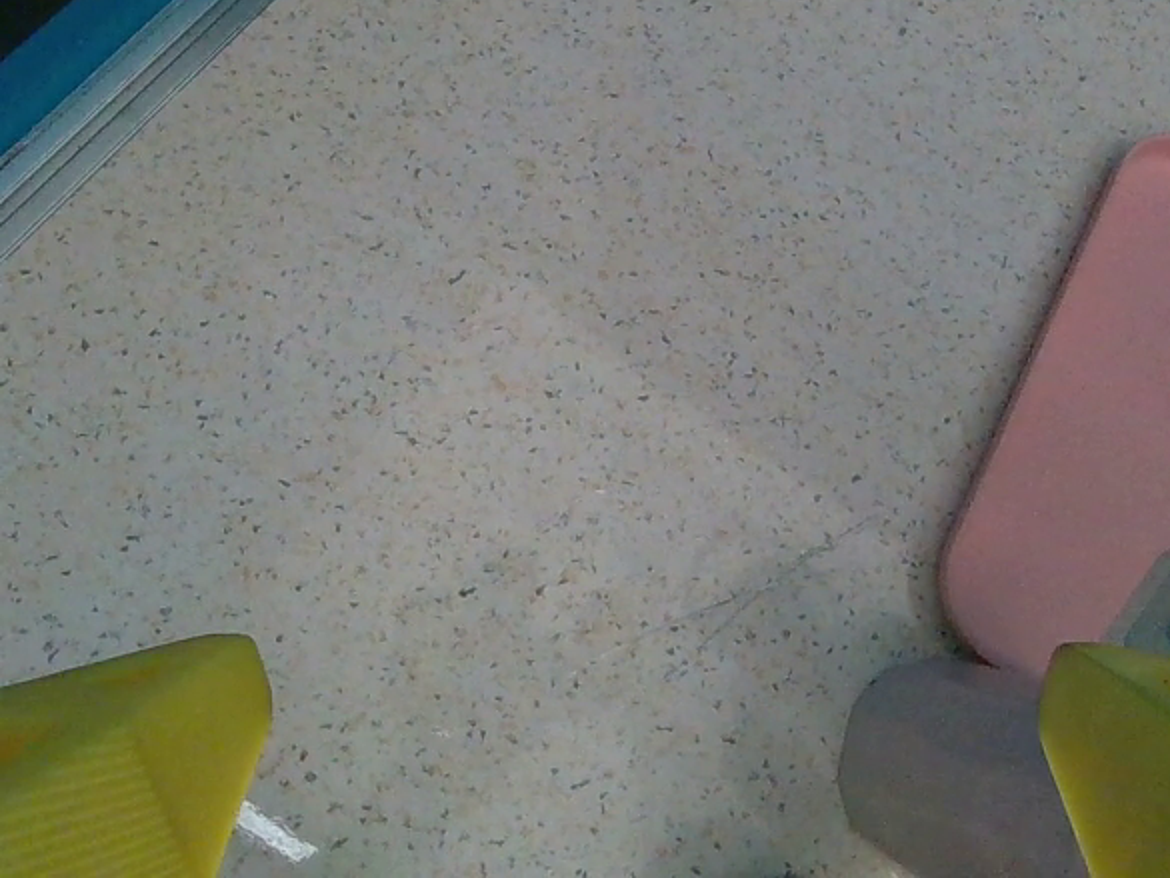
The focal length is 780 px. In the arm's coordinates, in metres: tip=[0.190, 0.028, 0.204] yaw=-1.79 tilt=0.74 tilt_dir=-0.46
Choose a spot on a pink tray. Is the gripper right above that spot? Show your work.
Pink tray: pixel (1135, 447)
Where the gripper would land: (540, 618)
Offset right in the image ≈ 0.253 m
Offset up in the image ≈ 0.071 m
Image right, in the arm's axes = (cos(yaw), sin(yaw)) = (cos(-1.79), sin(-1.79)) = (-0.217, -0.976)
Image up, in the arm's axes = (-sin(yaw), cos(yaw)) = (0.976, -0.217)
Move = offset right · image right + offset up · image up = 0.253 · (-0.217, -0.976) + 0.071 · (0.976, -0.217) = (0.014, -0.262) m
Goal = tip + move = (0.190, 0.028) + (0.014, -0.262) = (0.204, -0.234) m
Distance to move = √(0.014² + (-0.262)²) = 0.262 m
Lined up (within 0.02 m)? 0.262 ≥ 0.02, so no
